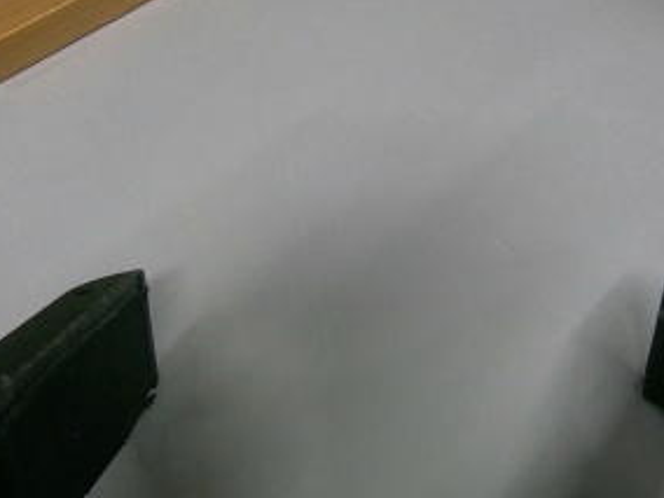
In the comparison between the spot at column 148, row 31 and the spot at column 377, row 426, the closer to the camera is the spot at column 377, row 426.
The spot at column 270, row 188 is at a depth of 0.122 meters.
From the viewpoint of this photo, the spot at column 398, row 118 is 0.130 meters away.
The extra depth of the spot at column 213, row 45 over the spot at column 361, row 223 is 0.027 meters.
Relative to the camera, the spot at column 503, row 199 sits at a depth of 0.118 meters.
